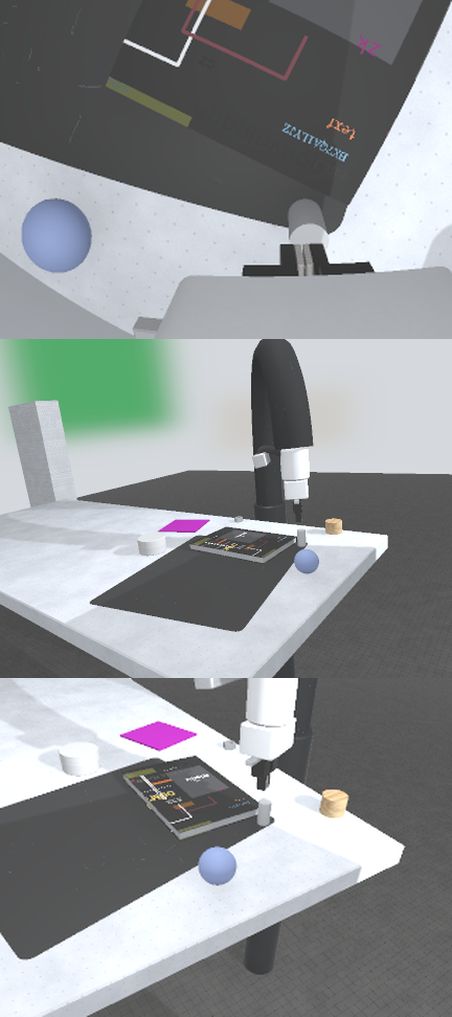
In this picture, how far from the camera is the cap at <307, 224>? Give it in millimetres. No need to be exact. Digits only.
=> 137
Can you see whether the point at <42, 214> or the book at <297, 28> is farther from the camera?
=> point at <42, 214>
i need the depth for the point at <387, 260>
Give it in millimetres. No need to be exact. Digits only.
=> 168
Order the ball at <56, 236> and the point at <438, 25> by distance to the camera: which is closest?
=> point at <438, 25>
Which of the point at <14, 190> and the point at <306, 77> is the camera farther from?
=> point at <14, 190>
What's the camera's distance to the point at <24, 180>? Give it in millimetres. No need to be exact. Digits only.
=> 193
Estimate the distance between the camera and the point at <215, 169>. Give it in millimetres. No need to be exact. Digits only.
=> 171
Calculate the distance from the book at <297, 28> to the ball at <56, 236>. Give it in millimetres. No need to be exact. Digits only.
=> 147
